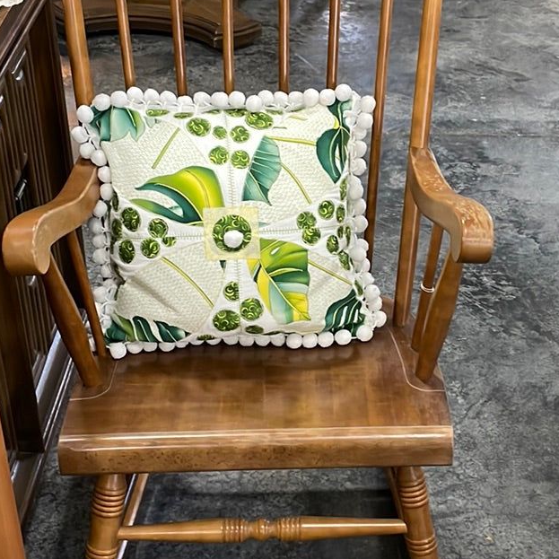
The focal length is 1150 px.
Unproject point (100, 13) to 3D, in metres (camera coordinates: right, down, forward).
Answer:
(-0.51, -0.77, 3.30)

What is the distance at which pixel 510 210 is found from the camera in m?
2.57

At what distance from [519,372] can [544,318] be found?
0.18 meters

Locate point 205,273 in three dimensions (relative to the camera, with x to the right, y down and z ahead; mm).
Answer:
(-94, -8, 1482)

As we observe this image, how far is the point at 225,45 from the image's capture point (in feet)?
5.08

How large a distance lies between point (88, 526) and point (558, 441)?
0.79m

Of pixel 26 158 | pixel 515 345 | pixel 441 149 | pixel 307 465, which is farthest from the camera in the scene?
pixel 441 149

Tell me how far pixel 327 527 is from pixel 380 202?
118 cm

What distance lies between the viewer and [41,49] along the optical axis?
174 centimetres

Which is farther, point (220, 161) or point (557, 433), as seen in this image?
point (557, 433)

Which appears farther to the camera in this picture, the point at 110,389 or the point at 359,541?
the point at 359,541

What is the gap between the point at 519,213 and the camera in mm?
2554

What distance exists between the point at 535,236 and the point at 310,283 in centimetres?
112

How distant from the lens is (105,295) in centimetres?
156

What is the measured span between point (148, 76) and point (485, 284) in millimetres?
1226

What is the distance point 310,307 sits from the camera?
150 cm

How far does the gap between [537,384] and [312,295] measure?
2.44ft

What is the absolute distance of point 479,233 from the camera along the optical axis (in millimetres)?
1271

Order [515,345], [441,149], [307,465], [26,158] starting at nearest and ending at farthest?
[307,465]
[26,158]
[515,345]
[441,149]

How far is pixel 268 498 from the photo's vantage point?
1.85m

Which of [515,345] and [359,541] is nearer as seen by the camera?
[359,541]

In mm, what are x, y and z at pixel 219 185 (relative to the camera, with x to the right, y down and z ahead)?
(-76, -120, 1466)

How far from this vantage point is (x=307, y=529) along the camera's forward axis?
1.53 metres
